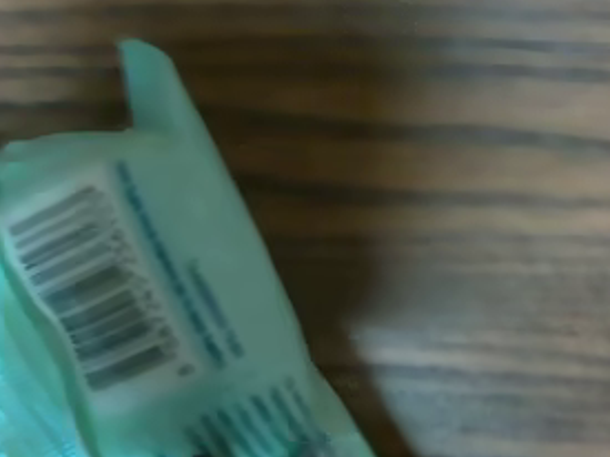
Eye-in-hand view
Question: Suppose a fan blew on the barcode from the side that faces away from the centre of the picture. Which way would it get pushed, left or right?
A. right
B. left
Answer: A

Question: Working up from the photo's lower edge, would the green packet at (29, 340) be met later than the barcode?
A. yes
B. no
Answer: B

